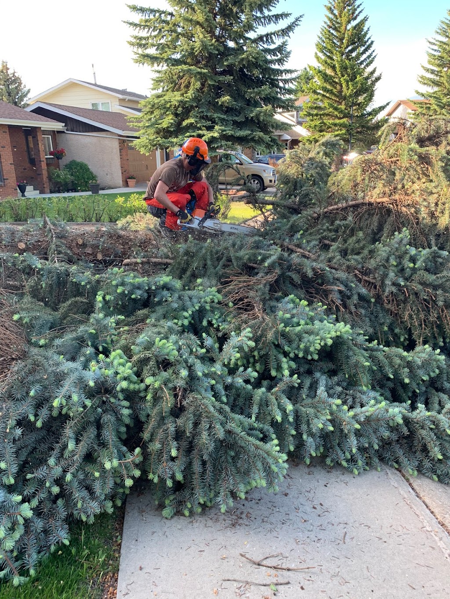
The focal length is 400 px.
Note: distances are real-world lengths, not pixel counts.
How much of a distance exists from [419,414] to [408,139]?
3211 mm

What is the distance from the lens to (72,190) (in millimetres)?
19438

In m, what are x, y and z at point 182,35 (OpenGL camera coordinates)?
(-1.09, 6.73, -10.22)

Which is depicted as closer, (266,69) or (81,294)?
(81,294)

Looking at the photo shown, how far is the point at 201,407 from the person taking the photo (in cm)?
215

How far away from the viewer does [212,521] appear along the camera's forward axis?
7.32 ft

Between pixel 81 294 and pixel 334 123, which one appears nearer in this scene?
pixel 81 294

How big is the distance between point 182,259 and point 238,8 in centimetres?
937

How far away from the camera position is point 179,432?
7.15ft

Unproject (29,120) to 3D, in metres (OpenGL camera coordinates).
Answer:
(-8.17, 7.48, -16.77)

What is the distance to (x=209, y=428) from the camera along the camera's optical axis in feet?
7.03

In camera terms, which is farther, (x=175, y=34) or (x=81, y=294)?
(x=175, y=34)

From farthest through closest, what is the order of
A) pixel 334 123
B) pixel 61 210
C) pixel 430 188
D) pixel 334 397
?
pixel 334 123 > pixel 61 210 > pixel 430 188 > pixel 334 397

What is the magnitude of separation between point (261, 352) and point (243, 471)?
2.72 feet

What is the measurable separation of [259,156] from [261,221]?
20.8m

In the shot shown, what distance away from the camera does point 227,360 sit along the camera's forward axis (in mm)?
2531

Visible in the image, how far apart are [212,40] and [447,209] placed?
347 inches

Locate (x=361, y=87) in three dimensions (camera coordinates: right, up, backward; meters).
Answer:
(7.51, 11.70, -22.16)

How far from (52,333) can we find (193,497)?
141cm

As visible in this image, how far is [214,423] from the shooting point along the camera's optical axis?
2.11 m

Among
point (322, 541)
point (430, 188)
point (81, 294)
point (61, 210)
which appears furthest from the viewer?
point (61, 210)

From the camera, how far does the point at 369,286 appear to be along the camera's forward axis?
3.63 meters

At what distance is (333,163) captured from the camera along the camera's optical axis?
597cm
